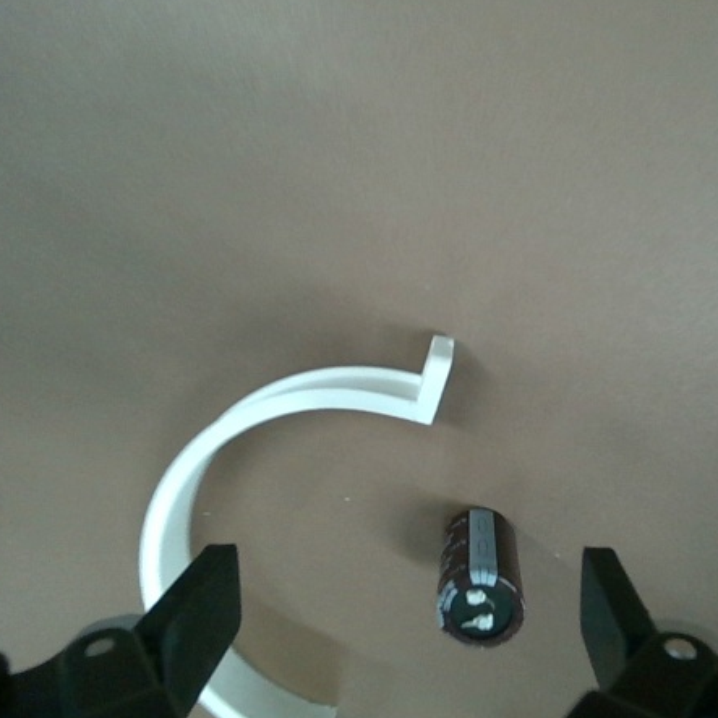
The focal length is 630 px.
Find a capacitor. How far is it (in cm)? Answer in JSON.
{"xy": [482, 585], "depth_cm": 20.0}
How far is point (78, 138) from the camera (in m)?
0.22
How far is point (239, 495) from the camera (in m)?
0.25
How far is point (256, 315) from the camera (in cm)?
23.4
